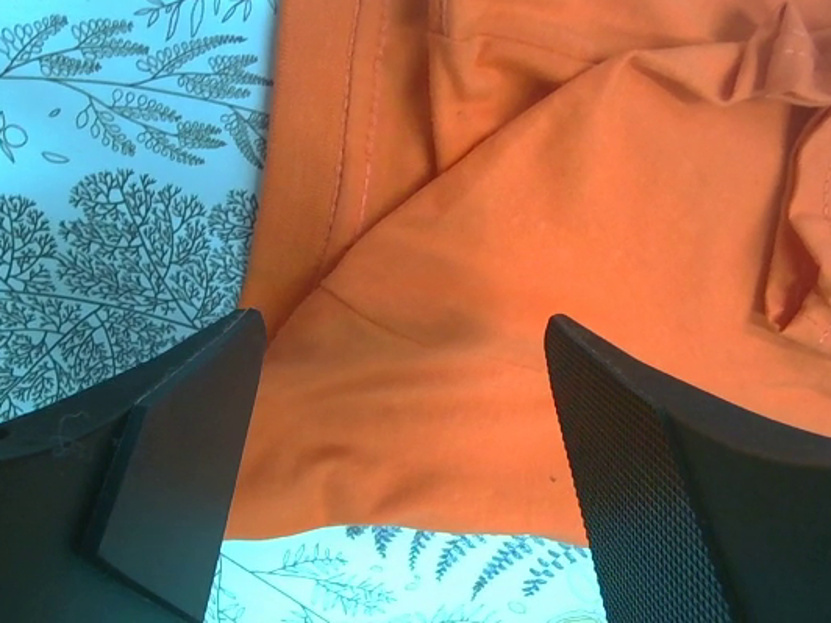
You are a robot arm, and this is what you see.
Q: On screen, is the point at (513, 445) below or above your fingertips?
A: below
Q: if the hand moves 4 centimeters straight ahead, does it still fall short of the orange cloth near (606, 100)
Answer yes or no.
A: yes
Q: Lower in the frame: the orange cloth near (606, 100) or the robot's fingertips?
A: the robot's fingertips
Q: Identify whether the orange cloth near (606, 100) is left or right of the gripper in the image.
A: right
